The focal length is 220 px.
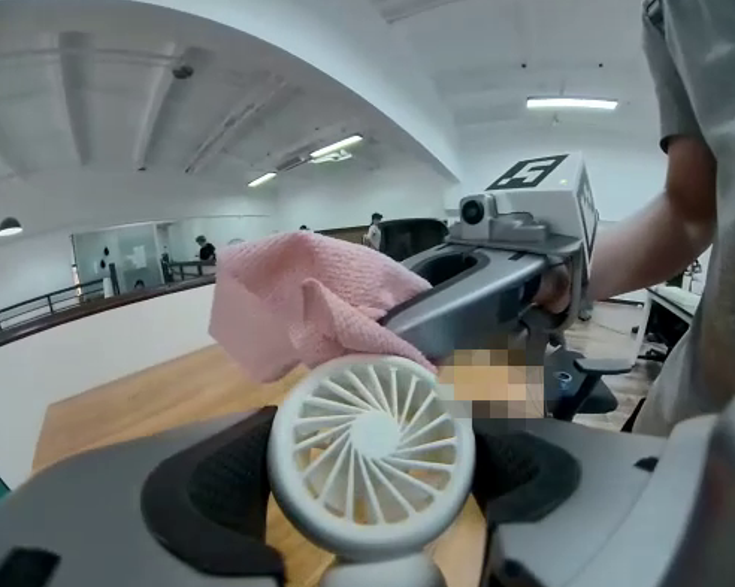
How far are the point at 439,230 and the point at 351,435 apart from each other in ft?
2.953

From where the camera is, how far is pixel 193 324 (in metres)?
0.691

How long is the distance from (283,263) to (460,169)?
462.3 cm

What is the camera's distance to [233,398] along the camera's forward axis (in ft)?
1.513

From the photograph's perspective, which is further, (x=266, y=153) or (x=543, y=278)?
(x=266, y=153)

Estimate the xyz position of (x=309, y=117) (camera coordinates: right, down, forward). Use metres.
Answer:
(-1.007, -3.133, 3.357)

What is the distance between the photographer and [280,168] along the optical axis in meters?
4.699

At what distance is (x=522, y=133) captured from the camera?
3.025 metres

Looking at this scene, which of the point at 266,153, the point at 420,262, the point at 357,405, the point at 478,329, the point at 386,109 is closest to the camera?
the point at 357,405

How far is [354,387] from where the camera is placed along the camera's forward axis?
0.270 feet

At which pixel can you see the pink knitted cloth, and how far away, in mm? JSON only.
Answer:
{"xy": [301, 305], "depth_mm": 93}

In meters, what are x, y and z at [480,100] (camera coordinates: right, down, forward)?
(1.747, -2.988, 2.674)

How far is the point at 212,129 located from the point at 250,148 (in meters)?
1.055

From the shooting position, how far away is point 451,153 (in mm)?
3191

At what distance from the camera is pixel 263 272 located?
9.0cm

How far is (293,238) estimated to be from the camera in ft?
0.294

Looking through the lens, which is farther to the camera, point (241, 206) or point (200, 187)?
point (241, 206)

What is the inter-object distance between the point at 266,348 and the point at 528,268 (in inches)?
5.34
